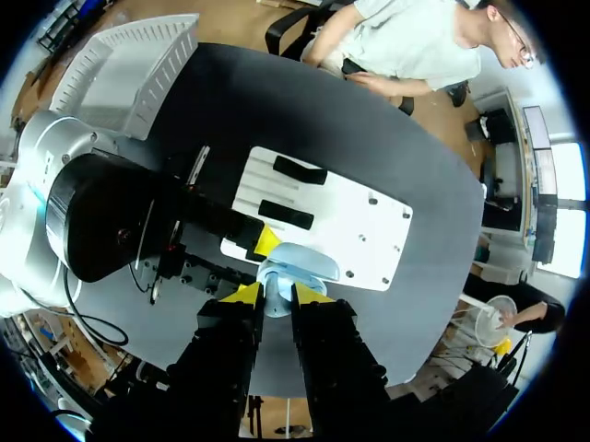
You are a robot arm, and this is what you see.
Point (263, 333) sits 28 cm from the camera.
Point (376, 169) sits 30 cm from the camera.
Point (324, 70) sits 49 cm from the camera.
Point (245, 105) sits 26 cm from the camera.
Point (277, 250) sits 12 cm from the camera.
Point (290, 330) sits 29 cm from the camera.
